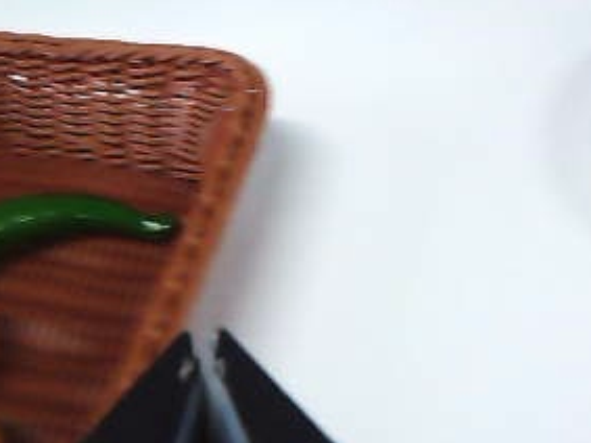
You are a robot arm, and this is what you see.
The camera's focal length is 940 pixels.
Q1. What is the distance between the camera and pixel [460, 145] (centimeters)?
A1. Around 47 cm

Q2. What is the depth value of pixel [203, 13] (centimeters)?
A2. Around 57 cm

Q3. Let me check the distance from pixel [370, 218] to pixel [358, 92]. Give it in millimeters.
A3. Around 91 mm

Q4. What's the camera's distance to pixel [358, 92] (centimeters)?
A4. Around 50 cm

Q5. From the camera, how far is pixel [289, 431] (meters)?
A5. Around 0.10 m

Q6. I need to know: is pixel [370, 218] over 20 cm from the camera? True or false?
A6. True

